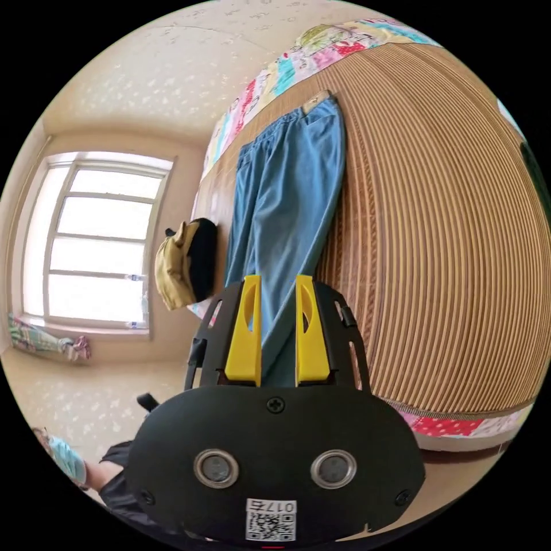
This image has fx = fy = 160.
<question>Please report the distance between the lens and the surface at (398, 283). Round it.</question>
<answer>Approx. 15 cm.</answer>
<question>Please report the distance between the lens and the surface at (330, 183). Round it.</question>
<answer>Approx. 22 cm.</answer>
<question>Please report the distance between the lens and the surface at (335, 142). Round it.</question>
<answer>Approx. 20 cm.</answer>
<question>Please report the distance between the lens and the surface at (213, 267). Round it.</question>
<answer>Approx. 64 cm.</answer>
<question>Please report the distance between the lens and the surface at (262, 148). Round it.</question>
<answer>Approx. 35 cm.</answer>
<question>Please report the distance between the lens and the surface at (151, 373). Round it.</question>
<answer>Approx. 108 cm.</answer>
